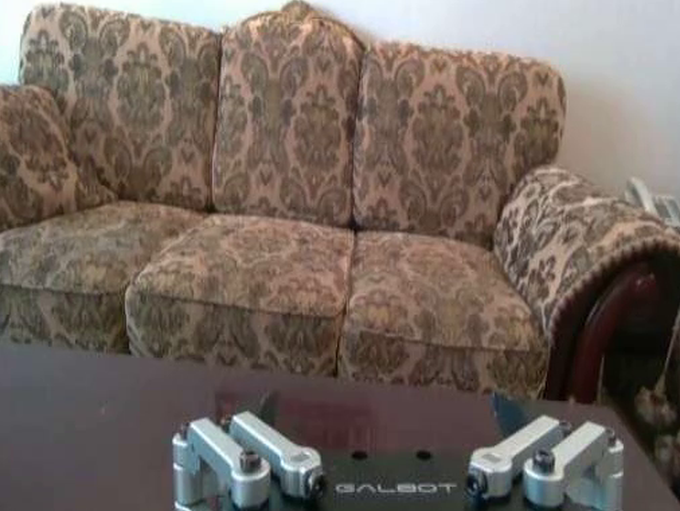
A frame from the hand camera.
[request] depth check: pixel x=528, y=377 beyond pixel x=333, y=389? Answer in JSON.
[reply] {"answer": true}
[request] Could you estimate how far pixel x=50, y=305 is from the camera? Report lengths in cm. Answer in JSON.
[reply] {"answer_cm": 113.5}
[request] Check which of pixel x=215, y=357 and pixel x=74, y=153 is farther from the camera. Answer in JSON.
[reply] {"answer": "pixel x=74, y=153"}
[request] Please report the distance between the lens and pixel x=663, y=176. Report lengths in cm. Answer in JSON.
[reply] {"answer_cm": 186.6}
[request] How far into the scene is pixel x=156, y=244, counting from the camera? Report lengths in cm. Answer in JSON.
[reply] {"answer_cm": 134.9}
